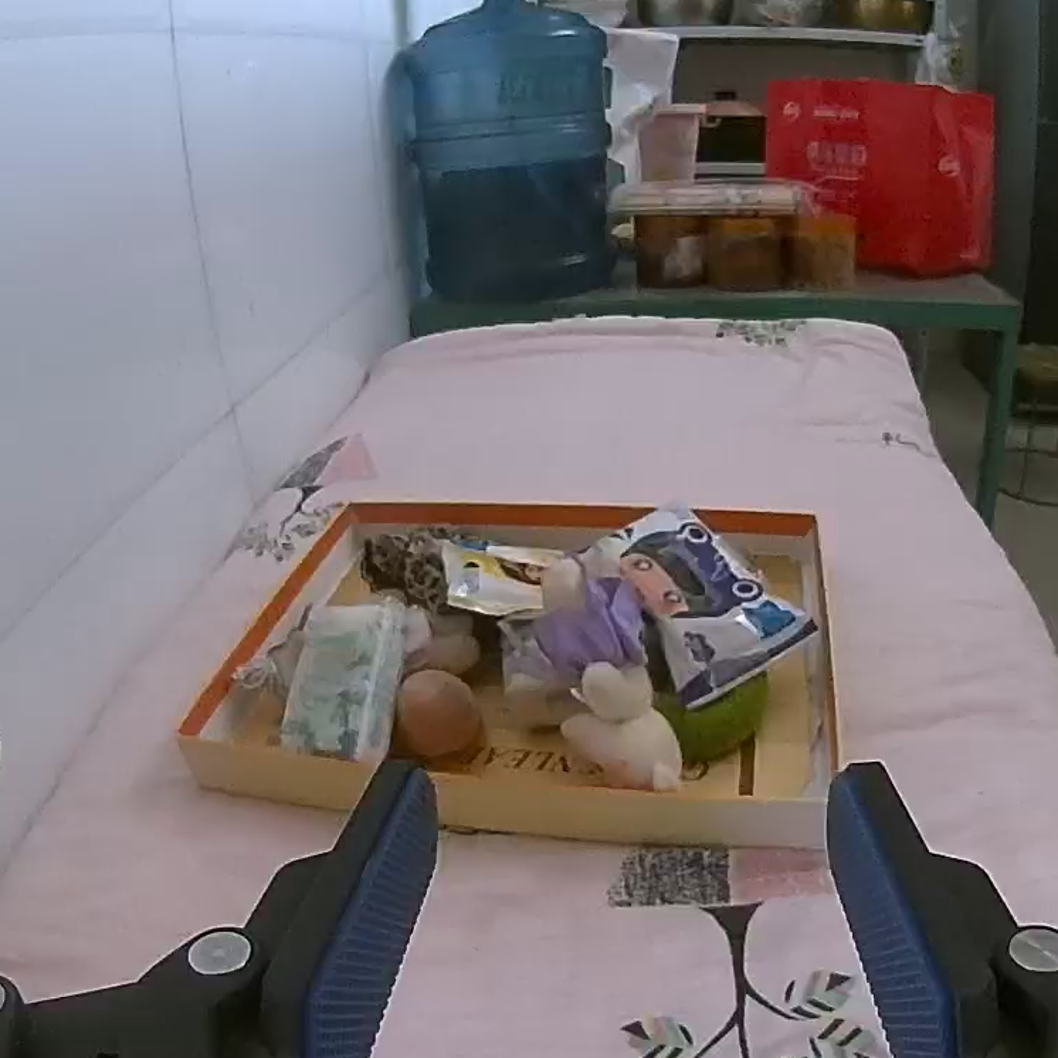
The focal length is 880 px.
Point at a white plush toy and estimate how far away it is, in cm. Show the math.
Position in the image: (619, 736)
Endpoints: (618, 785), (629, 668)
Span in the image = sqrt((629 - 618)**2 + (785 - 668)**2) = 118 px
Actual span ~ 4.8 cm
Distance from the camera = focal length * actual span / span in the image = 880 * 4.8 / 118 = 35.8 cm
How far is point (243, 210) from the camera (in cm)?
62.8
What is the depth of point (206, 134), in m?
0.551
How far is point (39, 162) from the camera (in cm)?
36.8
